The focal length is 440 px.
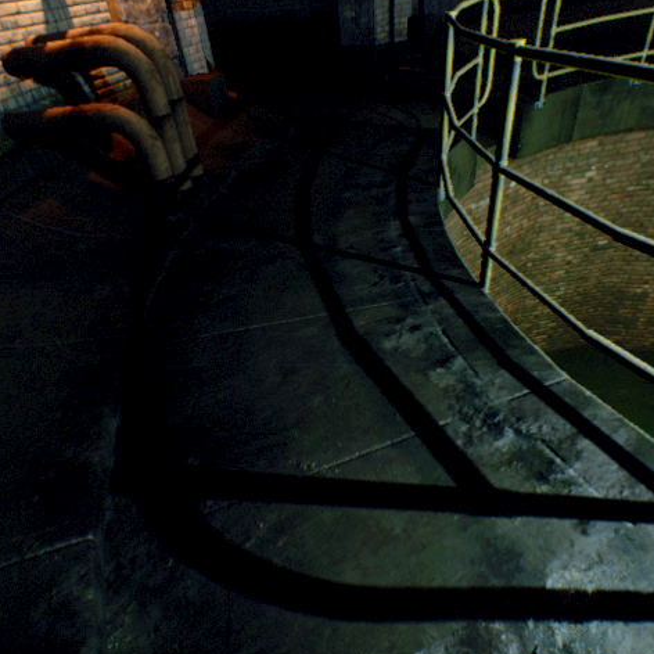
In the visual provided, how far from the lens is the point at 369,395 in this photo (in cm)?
204

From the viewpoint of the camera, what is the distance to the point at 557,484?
1670mm

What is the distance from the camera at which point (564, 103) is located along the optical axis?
5.54 metres

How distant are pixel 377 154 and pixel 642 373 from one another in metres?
3.36

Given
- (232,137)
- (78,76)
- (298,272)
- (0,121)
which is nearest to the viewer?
(298,272)

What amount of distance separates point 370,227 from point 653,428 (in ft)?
32.5

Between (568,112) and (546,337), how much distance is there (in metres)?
4.41

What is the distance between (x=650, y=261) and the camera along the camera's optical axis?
304 inches

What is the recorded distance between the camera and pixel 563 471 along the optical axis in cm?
170

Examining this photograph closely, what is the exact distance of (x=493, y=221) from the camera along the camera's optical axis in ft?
7.49

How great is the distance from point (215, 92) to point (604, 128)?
5.13m

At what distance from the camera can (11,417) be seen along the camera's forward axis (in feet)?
6.36

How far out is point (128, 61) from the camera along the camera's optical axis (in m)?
3.19

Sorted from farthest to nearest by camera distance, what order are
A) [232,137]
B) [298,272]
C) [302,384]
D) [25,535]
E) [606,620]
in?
[232,137] → [298,272] → [302,384] → [25,535] → [606,620]

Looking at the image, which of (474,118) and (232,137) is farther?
(232,137)

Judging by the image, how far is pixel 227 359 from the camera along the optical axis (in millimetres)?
2303

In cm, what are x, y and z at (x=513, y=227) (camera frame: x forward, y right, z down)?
(685, 282, -154)

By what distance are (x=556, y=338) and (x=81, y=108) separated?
8.66 meters

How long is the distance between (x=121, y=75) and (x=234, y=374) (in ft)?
13.7

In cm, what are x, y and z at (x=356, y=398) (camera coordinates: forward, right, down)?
(204, 13, 31)

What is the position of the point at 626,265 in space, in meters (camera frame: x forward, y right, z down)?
(7.86, 5.09, -1.10)

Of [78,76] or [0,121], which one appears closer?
[0,121]

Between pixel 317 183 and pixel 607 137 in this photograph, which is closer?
pixel 317 183
